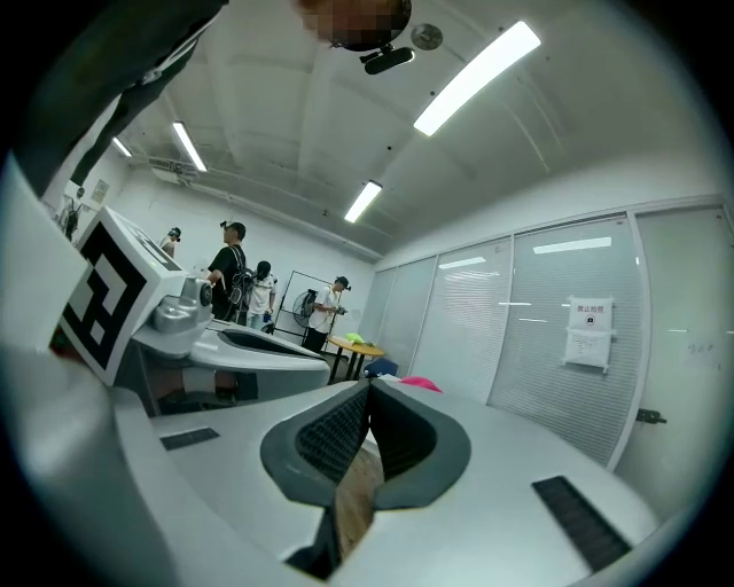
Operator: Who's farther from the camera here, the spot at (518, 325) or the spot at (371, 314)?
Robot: spot at (371, 314)
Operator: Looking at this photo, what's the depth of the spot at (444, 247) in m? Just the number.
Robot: 2.38
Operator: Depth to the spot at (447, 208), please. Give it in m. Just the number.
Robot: 2.54
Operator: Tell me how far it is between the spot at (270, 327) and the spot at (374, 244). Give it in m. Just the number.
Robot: 3.28
